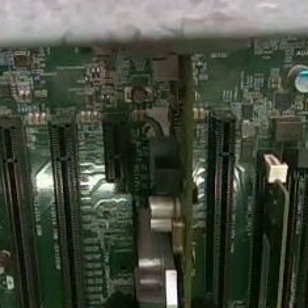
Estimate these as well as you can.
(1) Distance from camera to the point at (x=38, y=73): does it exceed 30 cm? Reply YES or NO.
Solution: NO
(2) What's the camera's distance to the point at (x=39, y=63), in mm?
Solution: 192 mm
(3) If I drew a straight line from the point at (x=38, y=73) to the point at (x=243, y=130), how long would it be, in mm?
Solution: 82 mm
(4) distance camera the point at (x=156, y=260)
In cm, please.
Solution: 15.0 cm
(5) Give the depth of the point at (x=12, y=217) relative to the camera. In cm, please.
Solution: 21.0 cm
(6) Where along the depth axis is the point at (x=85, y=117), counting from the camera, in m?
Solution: 0.198 m
